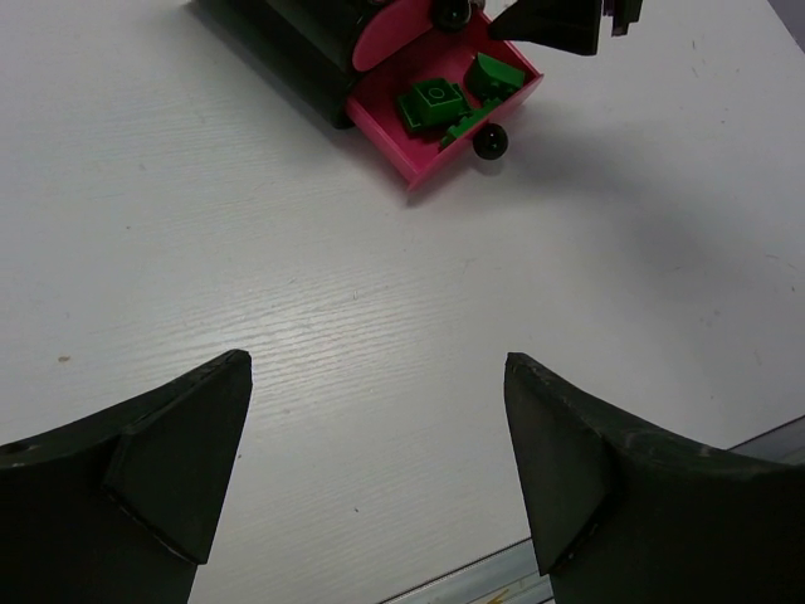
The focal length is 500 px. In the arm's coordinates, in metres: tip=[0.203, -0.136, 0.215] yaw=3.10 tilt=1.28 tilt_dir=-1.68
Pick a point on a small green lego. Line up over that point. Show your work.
Small green lego: pixel (437, 101)
Spot straight below the gripper: (314, 443)
Offset right in the picture ≈ 0.077 m
Offset up in the picture ≈ 0.270 m
Picture right, in the arm's axes = (cos(yaw), sin(yaw)) = (cos(3.10), sin(3.10)) = (-0.999, 0.042)
Picture up, in the arm's axes = (-sin(yaw), cos(yaw)) = (-0.042, -0.999)
Move = offset right × picture right + offset up × picture up = 0.077 × (-0.999, 0.042) + 0.270 × (-0.042, -0.999) = (-0.088, -0.266) m
Goal = tip + move = (0.203, -0.136) + (-0.088, -0.266) = (0.115, -0.402) m
Length of the move = √((-0.088)² + (-0.266)²) = 0.280 m
Already lined up (within 0.02 m)? 0.280 ≥ 0.02, so no
